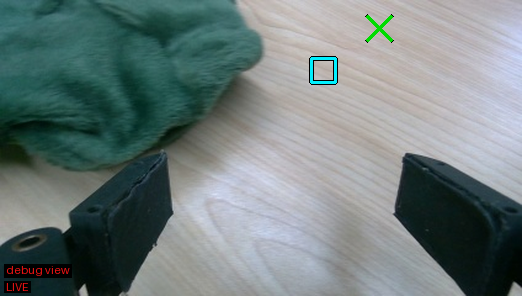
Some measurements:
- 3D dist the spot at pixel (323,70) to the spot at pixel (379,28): 61 mm
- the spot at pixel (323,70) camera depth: 164 mm
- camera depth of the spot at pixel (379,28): 185 mm
